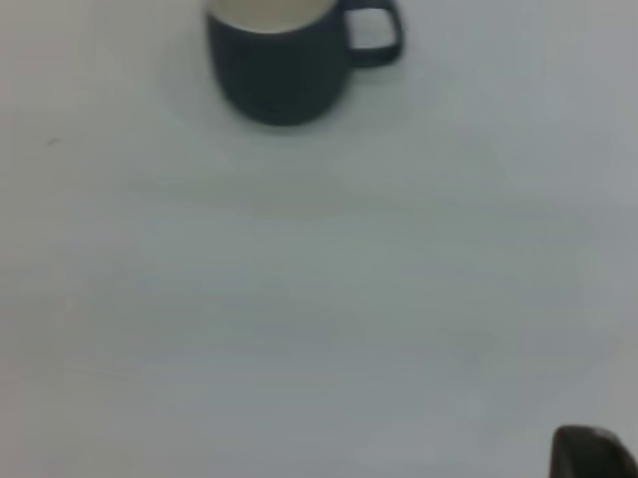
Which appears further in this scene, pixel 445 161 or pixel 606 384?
pixel 445 161

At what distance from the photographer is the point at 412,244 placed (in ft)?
1.73

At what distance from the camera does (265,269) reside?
1.723ft

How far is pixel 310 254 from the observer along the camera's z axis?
52.8 centimetres

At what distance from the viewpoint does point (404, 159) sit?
0.56 metres

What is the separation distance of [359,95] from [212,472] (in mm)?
263

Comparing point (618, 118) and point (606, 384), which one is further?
point (618, 118)

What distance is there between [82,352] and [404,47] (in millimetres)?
292

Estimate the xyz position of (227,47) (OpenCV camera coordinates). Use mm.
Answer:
(-54, -114, 528)

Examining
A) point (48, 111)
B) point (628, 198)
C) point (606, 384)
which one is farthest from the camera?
point (48, 111)

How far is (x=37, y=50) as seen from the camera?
0.62 meters

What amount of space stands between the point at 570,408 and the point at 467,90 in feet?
0.73

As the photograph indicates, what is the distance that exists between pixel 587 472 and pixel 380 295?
0.40 meters

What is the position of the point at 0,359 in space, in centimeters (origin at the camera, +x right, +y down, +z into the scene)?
(-18.1, 6.9, 50.7)

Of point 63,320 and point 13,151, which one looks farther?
point 13,151

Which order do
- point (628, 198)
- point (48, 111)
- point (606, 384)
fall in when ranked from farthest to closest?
point (48, 111)
point (628, 198)
point (606, 384)

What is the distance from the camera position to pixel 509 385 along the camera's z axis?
0.48 m

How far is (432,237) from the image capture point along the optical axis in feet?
1.73

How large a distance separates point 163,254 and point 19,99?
164mm

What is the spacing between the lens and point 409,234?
53.1 cm

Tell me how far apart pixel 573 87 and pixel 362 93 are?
0.449 feet

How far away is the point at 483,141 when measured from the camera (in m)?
0.56

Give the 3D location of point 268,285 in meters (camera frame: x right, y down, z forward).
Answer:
(-0.030, 0.027, 0.519)
